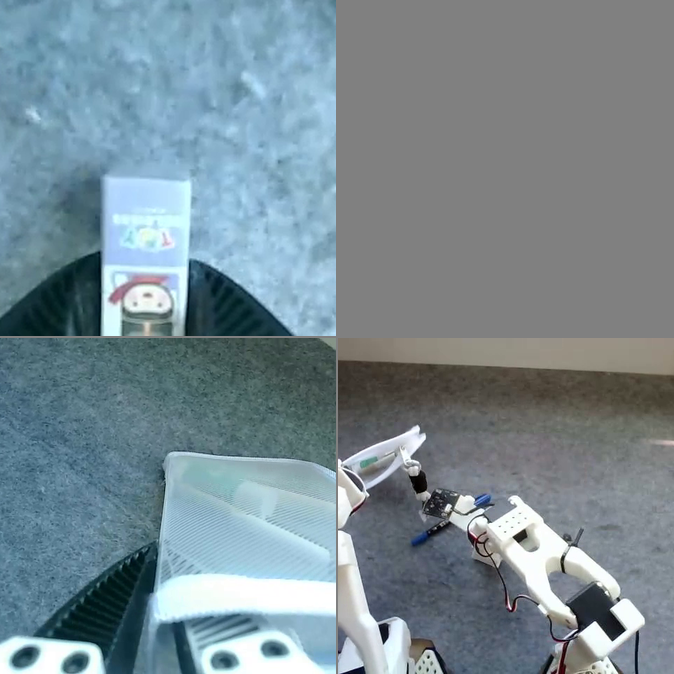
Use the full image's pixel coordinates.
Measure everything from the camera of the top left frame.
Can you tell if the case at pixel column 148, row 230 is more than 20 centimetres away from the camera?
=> No
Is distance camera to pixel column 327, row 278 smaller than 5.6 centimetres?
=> No
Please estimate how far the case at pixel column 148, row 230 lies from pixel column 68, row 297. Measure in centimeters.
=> 2.1
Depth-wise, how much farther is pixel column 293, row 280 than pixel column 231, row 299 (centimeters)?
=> 2.5
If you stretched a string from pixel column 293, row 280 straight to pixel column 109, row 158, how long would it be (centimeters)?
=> 5.4
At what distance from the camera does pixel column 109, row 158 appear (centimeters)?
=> 12.5
